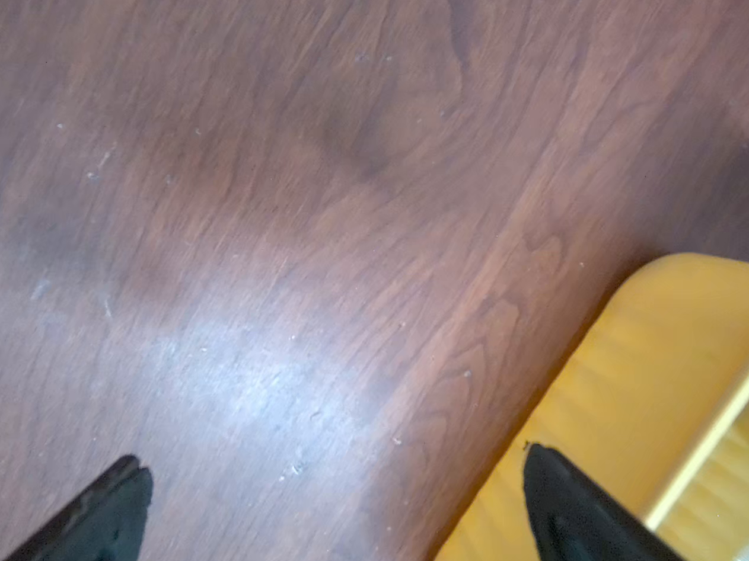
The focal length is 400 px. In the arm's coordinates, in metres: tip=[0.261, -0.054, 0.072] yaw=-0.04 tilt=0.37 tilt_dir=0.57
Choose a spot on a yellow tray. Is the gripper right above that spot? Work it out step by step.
Yellow tray: at (732, 369)
Spot straight below the gripper: (297, 336)
Error right in the picture ≈ 0.132 m
Error up in the picture ≈ -0.003 m
Picture right, in the arm's axes = (cos(yaw), sin(yaw)) = (cos(-0.04), sin(-0.04)) = (0.999, -0.040)
Picture up, in the arm's axes = (-sin(yaw), cos(yaw)) = (0.040, 0.999)
Move = error right · picture right + error up · picture up = 0.132 · (0.999, -0.040) + (-0.003) · (0.040, 0.999) = (0.132, -0.008) m
New position = tip + move = (0.261, -0.054) + (0.132, -0.008) = (0.393, -0.062) m
Length of the move = √(0.132² + (-0.008)²) = 0.132 m
Lined up (within 0.02 m)? 0.132 ≥ 0.02, so no
